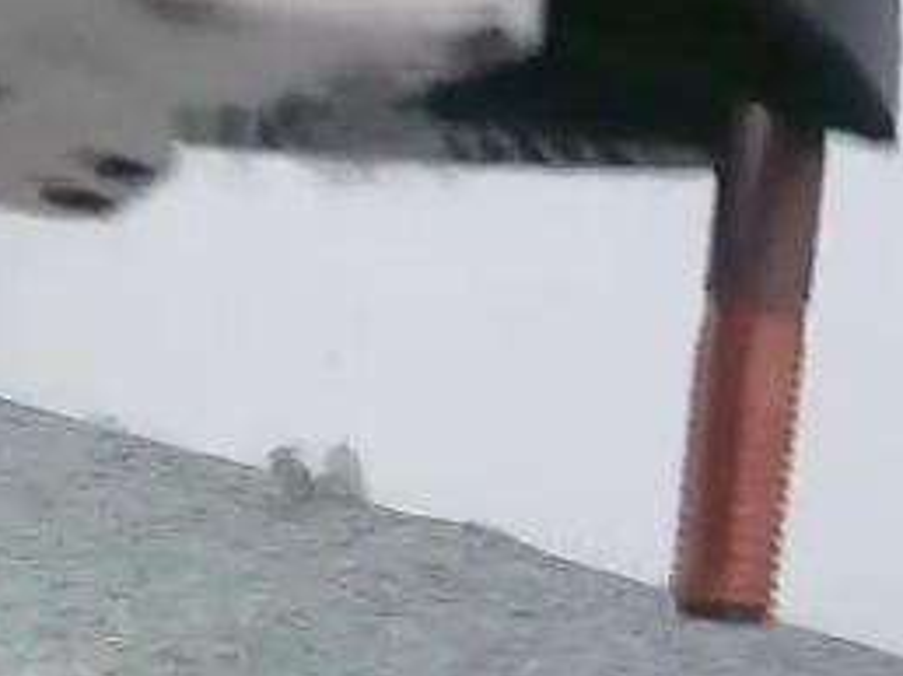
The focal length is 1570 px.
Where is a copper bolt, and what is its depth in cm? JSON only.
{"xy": [750, 348], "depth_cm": 12.9}
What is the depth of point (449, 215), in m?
0.51
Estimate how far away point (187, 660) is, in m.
0.40
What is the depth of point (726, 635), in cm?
46.8
